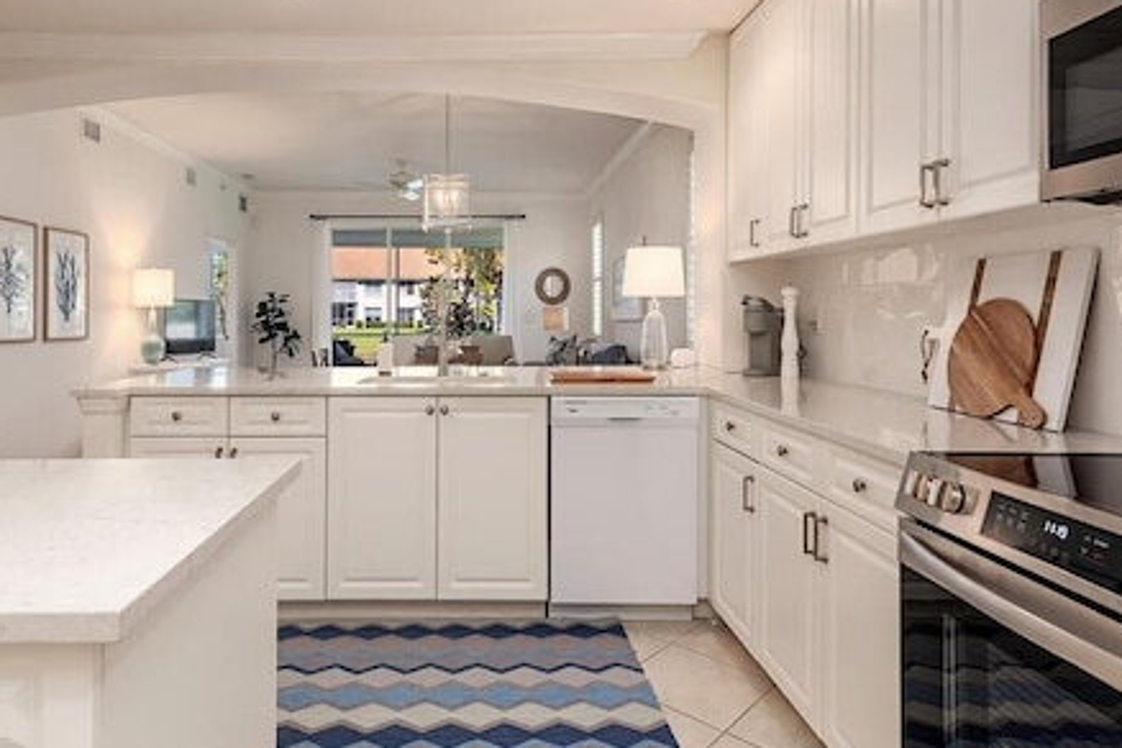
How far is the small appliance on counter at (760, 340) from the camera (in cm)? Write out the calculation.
Edges: (762, 296), (762, 377)
Physical size: about 33.4 cm
Apparent size = 377 - 296 = 81 px
Focal length: about 820 px
Depth = focal length * physical size / apparent size = 820 * 33.4 / 81 = 338.1 cm
